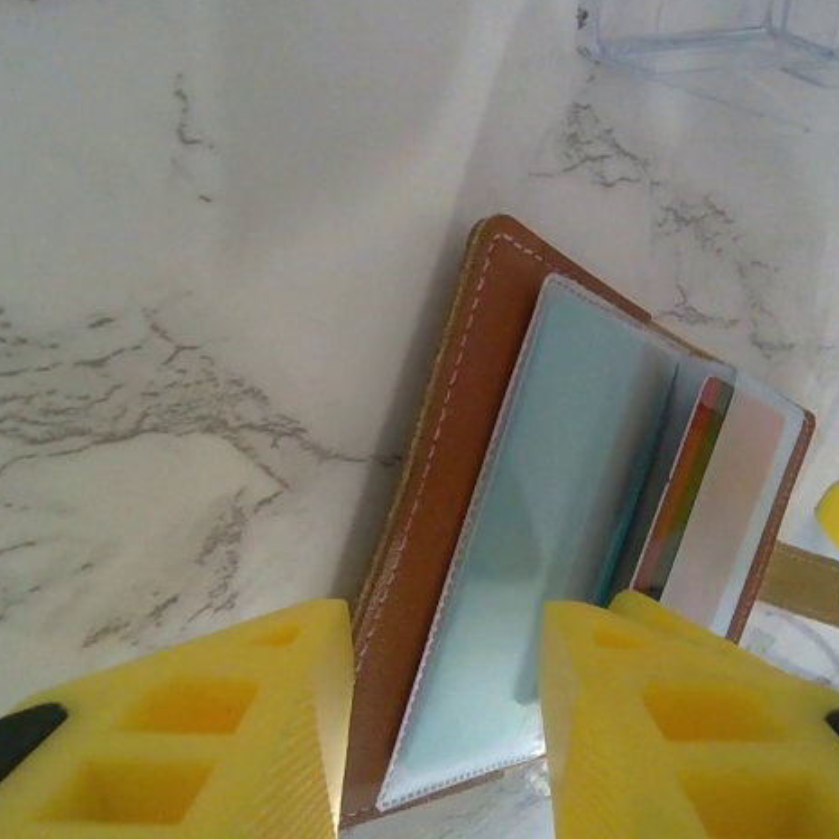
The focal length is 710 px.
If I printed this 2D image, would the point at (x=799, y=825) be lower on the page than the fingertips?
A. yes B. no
A. yes
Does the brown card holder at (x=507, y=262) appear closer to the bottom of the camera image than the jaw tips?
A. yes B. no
B. no
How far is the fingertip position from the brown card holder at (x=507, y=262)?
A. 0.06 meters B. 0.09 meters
A. 0.06 meters
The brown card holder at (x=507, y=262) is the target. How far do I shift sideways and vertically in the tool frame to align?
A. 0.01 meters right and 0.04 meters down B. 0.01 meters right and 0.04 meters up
B. 0.01 meters right and 0.04 meters up
